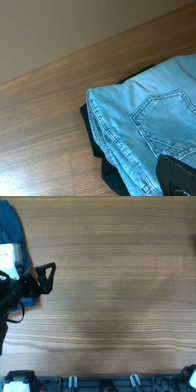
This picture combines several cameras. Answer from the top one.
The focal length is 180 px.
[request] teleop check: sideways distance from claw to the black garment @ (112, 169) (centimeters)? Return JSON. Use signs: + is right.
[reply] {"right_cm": 6.6}
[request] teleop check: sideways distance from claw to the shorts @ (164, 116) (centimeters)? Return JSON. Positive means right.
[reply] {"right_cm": 16.4}
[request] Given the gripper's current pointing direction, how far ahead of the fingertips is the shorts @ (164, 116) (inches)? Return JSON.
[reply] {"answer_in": 8.4}
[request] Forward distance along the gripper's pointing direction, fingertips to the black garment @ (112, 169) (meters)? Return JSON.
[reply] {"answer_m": 0.164}
